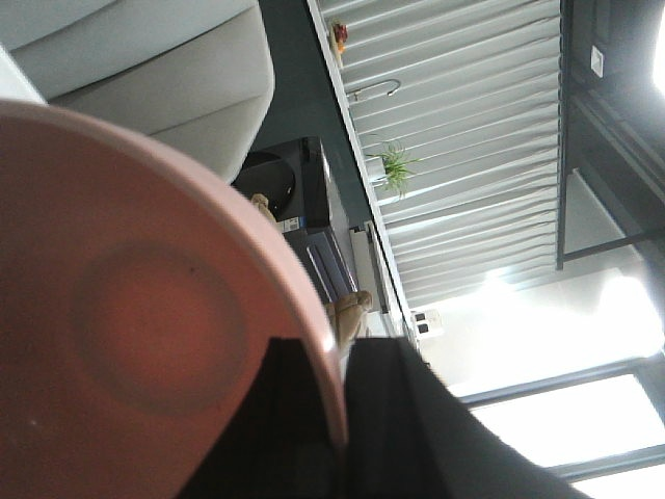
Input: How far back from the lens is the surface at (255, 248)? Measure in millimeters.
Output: ~93 millimeters
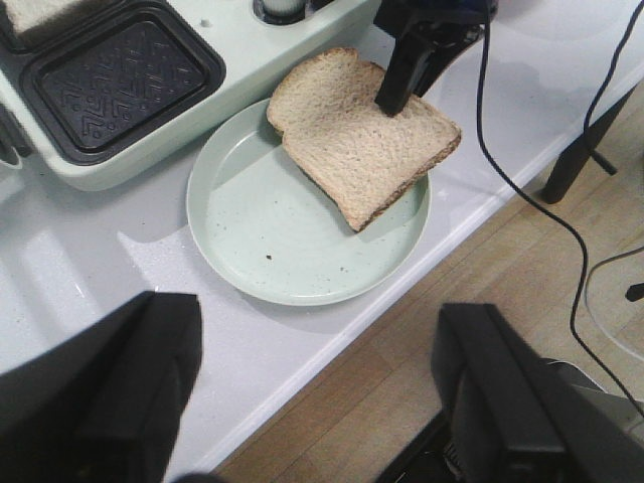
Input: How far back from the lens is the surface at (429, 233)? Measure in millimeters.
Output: ~374 millimeters
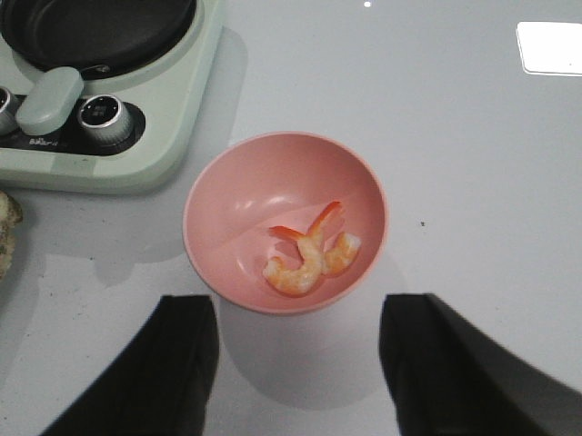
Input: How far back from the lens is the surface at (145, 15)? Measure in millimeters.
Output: ~396 millimeters
